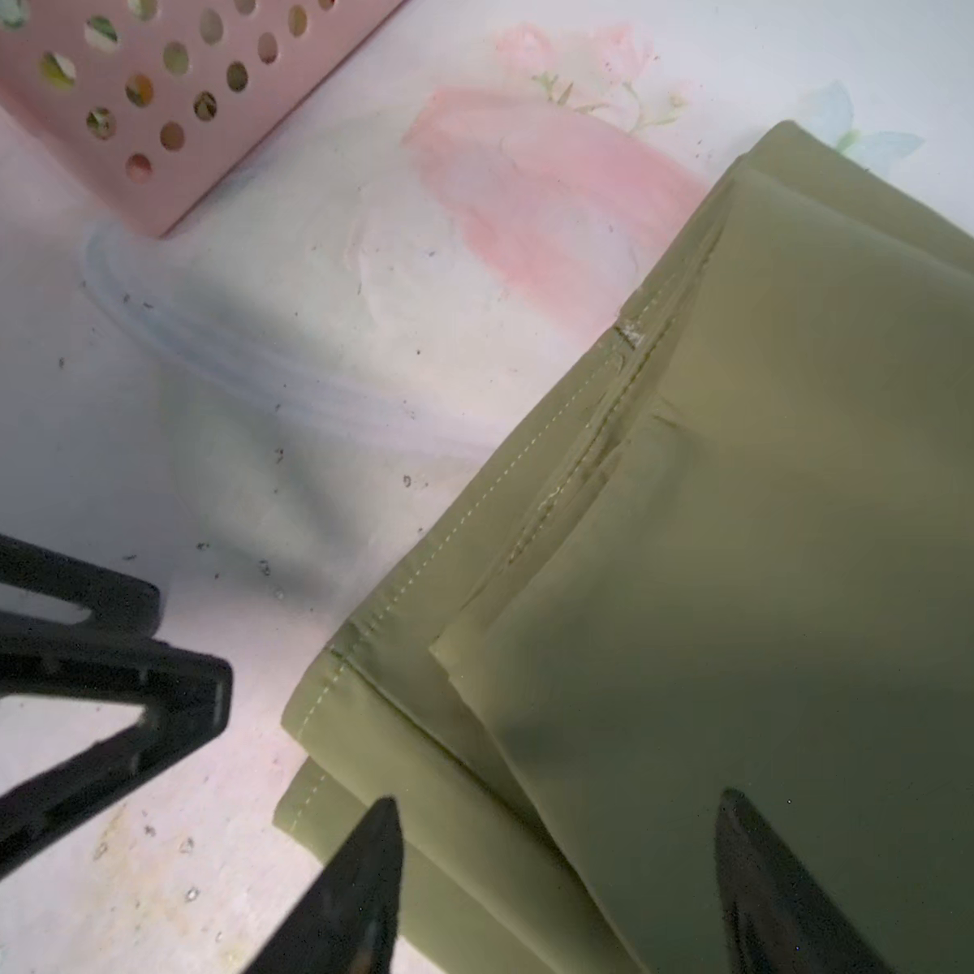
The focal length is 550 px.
The side-to-side move that centers the gripper on the pink basket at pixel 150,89 is 12.0 cm to the left.
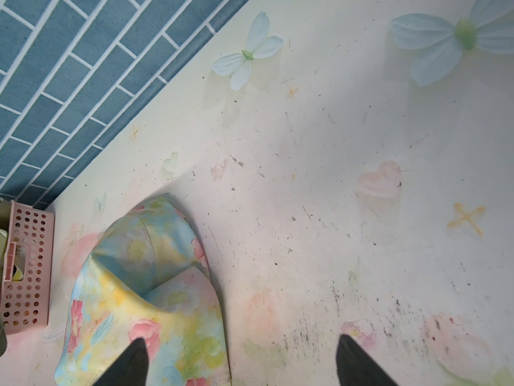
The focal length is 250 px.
The side-to-side move that centers the gripper on the pastel floral skirt at pixel 157,289 is 8.4 cm to the left.
